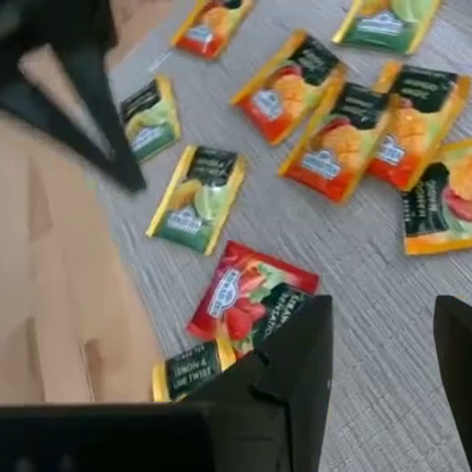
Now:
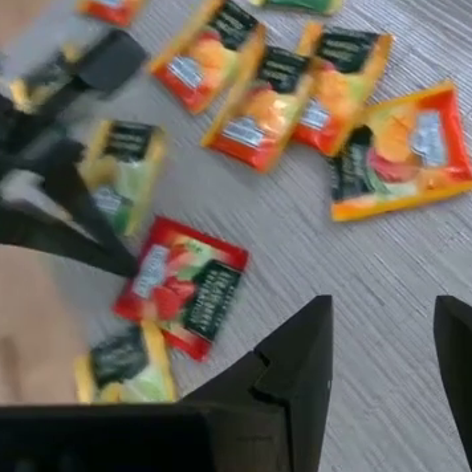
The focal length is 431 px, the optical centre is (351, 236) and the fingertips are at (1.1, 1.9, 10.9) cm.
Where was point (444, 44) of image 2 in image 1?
out of view
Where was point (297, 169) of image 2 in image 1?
[371, 201]
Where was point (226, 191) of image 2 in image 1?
[301, 219]
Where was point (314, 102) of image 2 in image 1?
[391, 138]
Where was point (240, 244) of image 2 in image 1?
[312, 270]
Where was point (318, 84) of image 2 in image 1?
[396, 120]
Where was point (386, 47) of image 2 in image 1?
[465, 87]
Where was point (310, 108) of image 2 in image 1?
[387, 143]
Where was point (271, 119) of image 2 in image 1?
[347, 153]
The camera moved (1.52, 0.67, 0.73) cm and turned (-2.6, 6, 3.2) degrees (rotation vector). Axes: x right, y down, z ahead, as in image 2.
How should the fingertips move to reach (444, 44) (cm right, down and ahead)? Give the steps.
Same point in image 1: out of view, so can't triangulate
Estimated depth ≈ 24.5 cm
Right of the camera = (x - centre x) * depth / focal length = (444 - 351) * 24.5 / 431 = 5.3 cm
Down from the camera = (y - centre y) * depth / focal length = (44 - 236) * 24.5 / 431 = -10.9 cm
From the fingertips = (right, down, depth) - fingertips = (5.3, -10.9, 24.5) - (1.1, 1.9, 10.9) = (4.2, -12.8, 13.6) cm
Is that point where the fingertips would close? no
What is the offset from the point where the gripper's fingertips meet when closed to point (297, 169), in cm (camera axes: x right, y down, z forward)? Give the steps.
Same point in image 1: (371, 201)
Lens distortion: small
With the camera's turn undone = (371, 201) rotated by (2.6, -6, -3.2) degrees = (323, 181)
Parallax in x = 323 - 297 = 26 px
Pixels from centre = 323 - 351 = -28 px
Depth = (focal length * move right - pixels from centre * move ahead) / parallax = (431 * 1.52 - (-28) * 0.73) / 26 = (655.12 - (-20.44)) / 26 = 675.56 / 26 = 26.0 cm
Right of the camera = (x - centre x) * depth / focal length = (297 - 351) * 26.0 / 431 = -3.3 cm
Down from the camera = (y - centre y) * depth / focal length = (169 - 236) * 26.0 / 431 = -4.0 cm
From the fingertips = (right, down, depth) - fingertips = (-3.3, -4.0, 26.0) - (1.1, 1.9, 10.9) = (-4.4, -5.9, 15.1) cm
Is that point where the fingertips would close? no
